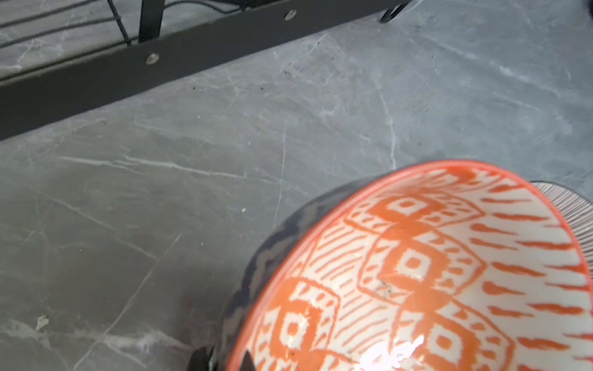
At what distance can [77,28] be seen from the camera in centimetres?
23.4

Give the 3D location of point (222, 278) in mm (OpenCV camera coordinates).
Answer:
(-50, 56, 241)

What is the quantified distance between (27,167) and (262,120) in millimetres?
163

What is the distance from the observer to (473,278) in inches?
5.95

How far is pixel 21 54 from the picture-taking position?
0.705 ft

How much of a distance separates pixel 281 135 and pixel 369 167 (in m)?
0.075

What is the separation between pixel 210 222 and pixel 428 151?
0.196 meters

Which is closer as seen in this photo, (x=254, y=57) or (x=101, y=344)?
(x=101, y=344)

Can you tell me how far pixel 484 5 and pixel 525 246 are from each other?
0.356 meters

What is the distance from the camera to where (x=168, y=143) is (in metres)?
0.246

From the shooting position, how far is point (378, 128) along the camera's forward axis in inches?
12.76

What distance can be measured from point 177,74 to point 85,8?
0.094m

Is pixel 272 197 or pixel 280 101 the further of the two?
pixel 280 101

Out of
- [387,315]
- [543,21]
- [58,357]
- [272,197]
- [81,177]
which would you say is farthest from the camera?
[543,21]

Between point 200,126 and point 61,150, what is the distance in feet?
0.308

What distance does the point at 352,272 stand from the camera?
142 millimetres

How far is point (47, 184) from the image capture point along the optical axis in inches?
8.15

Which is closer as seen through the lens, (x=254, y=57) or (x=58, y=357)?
(x=58, y=357)

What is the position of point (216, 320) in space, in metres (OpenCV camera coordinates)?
(-0.052, 0.078, 0.233)

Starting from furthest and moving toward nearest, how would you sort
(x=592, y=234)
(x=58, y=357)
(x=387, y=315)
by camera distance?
(x=592, y=234) > (x=58, y=357) > (x=387, y=315)

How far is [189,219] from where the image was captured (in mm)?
240

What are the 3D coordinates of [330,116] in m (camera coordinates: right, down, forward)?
(0.024, -0.052, 0.307)

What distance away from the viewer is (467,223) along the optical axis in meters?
0.142
